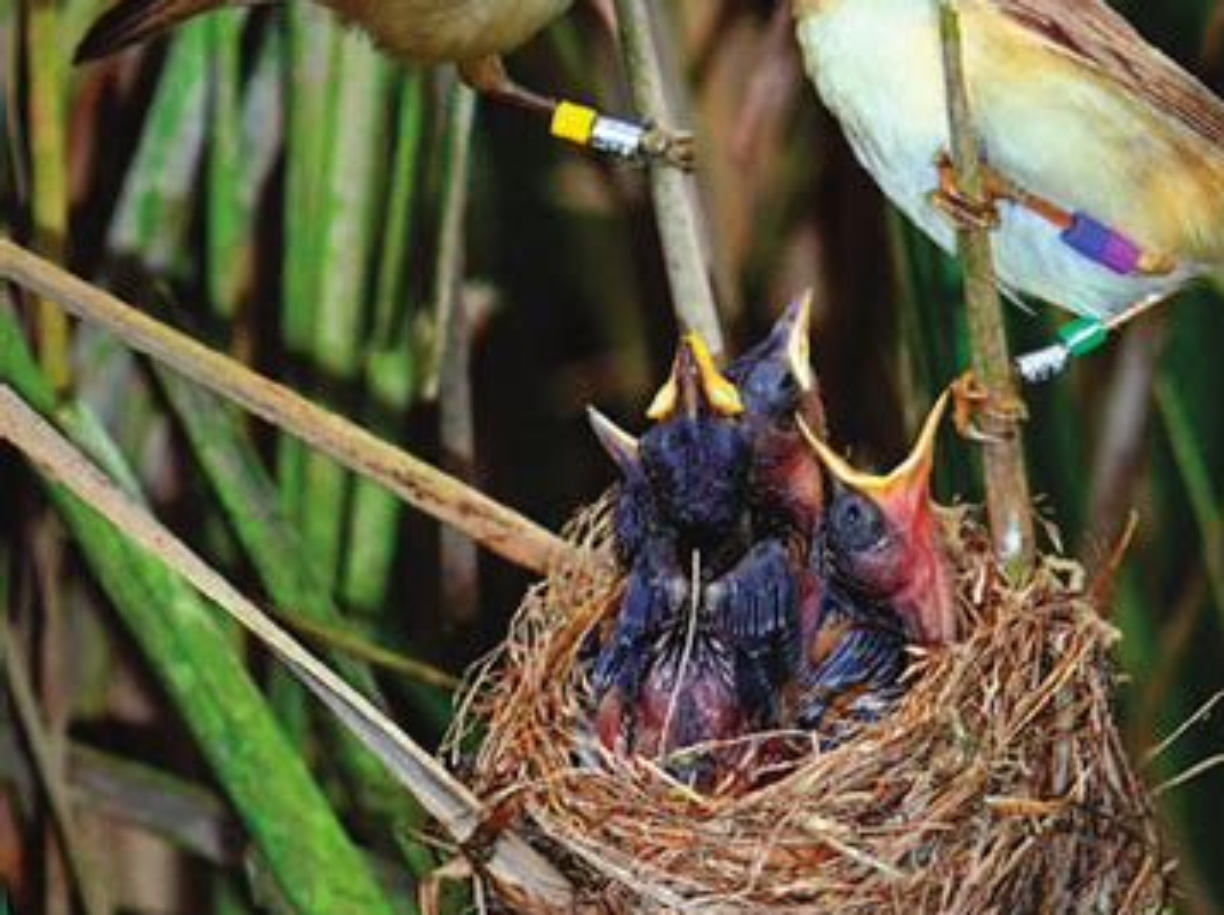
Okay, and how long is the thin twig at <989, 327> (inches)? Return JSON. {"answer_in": 3.1}
